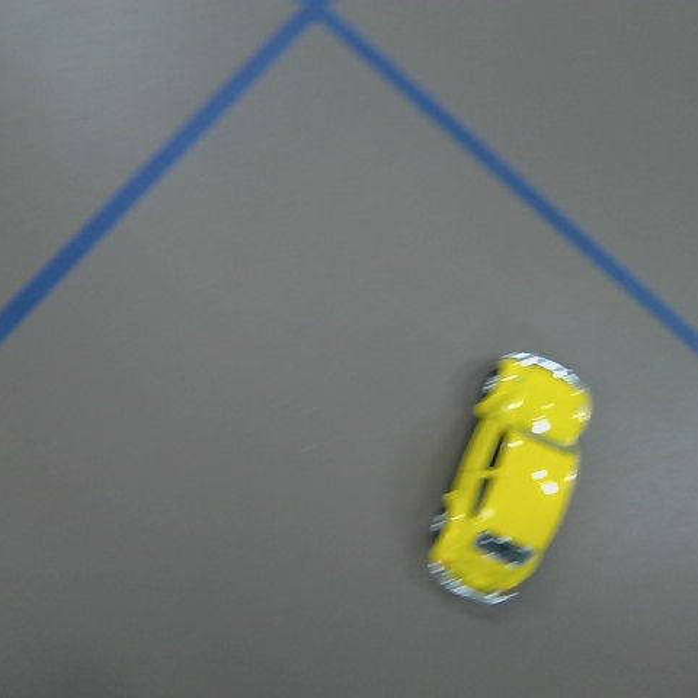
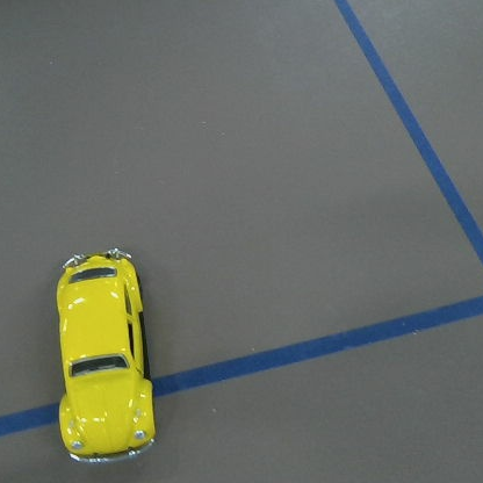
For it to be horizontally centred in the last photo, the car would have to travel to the right.
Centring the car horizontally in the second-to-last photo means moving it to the left.
